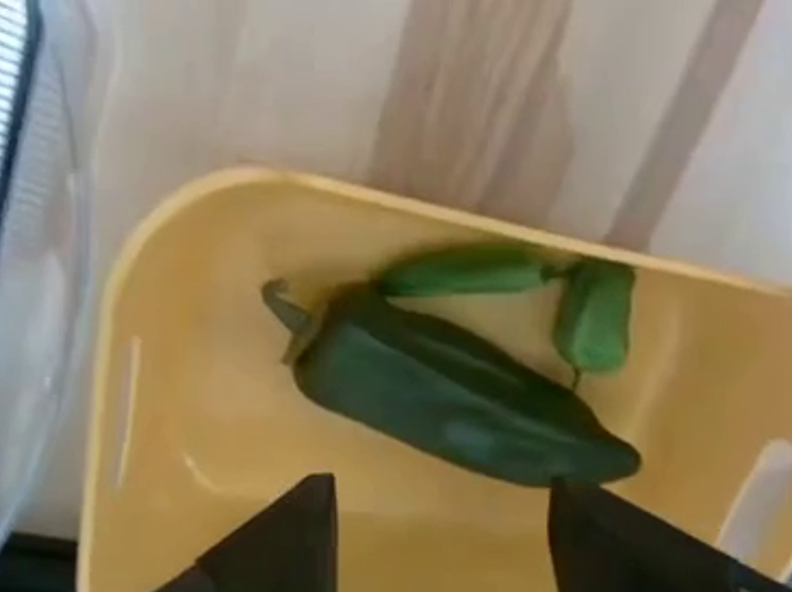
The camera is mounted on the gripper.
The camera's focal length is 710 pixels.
Operator: How far is the yellow bin near x=743, y=400 laterally from where the fingertips are?
[A] left by 110 mm
[B] right by 110 mm
Robot: [B] right by 110 mm
Operator: How far does the dark green pepper near x=396, y=367 lie from the point of view of this shot?
[A] 148 mm
[B] 71 mm
[C] 213 mm
[D] 102 mm
Robot: [C] 213 mm
Operator: How far left or right should I steer the arm to line up with the dark green pepper near x=396, y=367?
Robot: Left by 6 mm.
Operator: What's the forward offset of the yellow bin near x=743, y=400 from the fingertips along the tool axis?
[A] 78 mm
[B] 121 mm
Robot: [B] 121 mm
